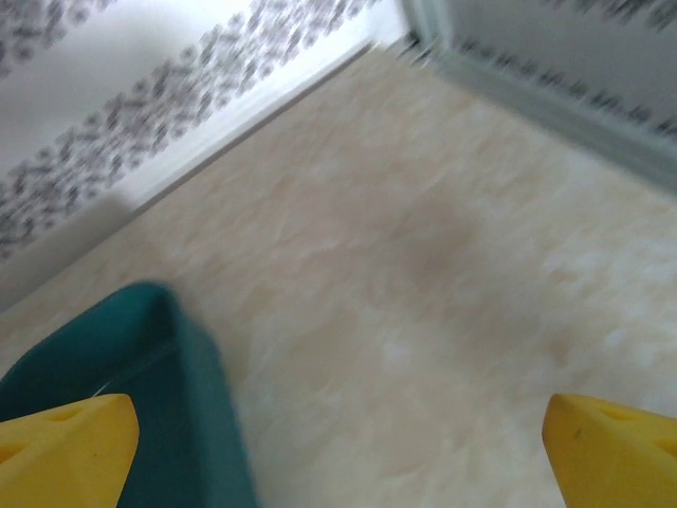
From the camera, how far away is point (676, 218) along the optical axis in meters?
0.236

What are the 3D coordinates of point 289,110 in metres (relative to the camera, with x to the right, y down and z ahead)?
(-0.056, -0.169, 0.474)

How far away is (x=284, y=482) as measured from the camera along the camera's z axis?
23.9cm

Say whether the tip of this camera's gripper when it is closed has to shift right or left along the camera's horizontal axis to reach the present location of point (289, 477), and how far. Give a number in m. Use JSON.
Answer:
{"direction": "left", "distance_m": 0.029}

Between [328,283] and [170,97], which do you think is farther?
[170,97]

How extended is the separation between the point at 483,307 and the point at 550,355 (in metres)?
0.045

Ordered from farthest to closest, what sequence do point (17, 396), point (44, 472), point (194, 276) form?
point (194, 276)
point (17, 396)
point (44, 472)

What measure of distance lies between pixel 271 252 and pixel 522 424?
0.225 metres

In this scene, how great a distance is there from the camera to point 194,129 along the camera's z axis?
46.7 cm

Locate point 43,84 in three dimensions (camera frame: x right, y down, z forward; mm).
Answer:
(-275, -162, 383)

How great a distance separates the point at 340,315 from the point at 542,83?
28.5 centimetres

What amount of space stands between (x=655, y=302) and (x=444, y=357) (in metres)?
0.113

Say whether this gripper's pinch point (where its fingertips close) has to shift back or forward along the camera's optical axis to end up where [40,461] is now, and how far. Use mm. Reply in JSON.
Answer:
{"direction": "back", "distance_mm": 29}

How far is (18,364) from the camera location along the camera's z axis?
290 mm

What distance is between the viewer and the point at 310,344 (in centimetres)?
28.5

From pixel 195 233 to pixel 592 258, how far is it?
33.7 centimetres

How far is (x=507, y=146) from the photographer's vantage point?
1.038 ft

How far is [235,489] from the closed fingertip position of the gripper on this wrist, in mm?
143

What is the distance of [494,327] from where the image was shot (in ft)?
0.794

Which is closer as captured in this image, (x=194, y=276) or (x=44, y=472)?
(x=44, y=472)

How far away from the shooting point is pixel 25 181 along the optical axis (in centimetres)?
42.6

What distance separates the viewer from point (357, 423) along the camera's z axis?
0.242 meters

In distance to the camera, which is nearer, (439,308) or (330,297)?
(439,308)

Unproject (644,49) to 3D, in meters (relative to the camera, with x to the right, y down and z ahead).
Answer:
(0.212, -0.145, 0.285)

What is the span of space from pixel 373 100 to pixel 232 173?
16.7 cm

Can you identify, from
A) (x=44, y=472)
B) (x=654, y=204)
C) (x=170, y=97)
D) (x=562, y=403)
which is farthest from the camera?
(x=170, y=97)

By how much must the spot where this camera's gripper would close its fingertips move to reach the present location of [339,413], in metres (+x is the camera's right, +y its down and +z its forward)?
(0.000, 0.058, 0.156)
